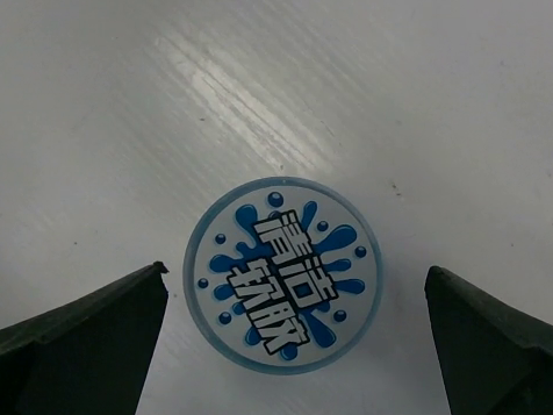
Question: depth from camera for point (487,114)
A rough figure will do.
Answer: That's 21 cm.

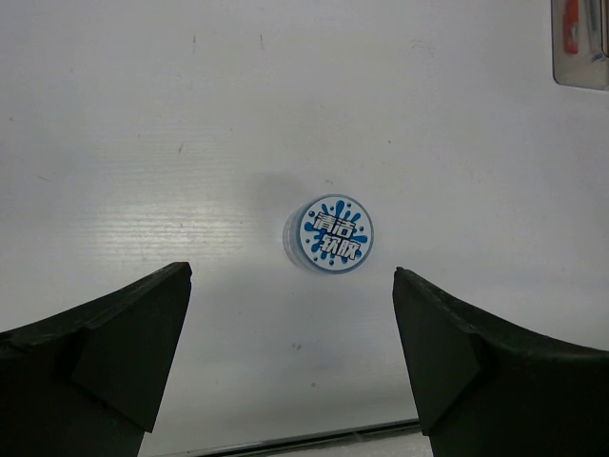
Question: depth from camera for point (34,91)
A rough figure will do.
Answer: That's 32 cm.

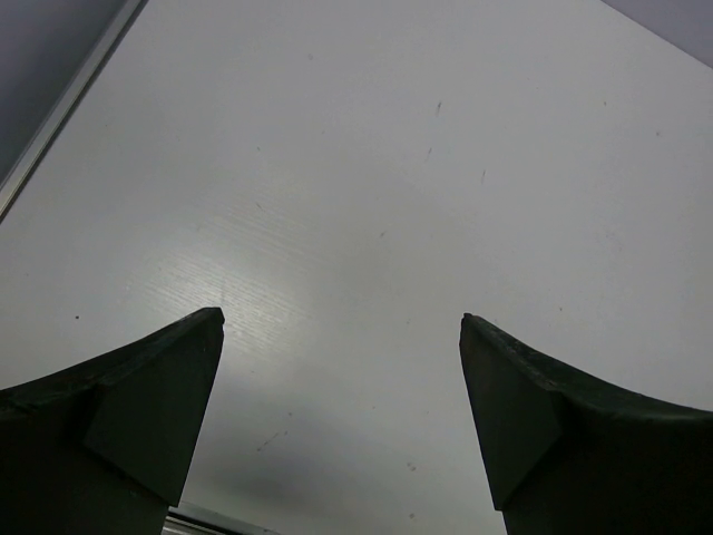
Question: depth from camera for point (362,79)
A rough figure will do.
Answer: That's 44 cm.

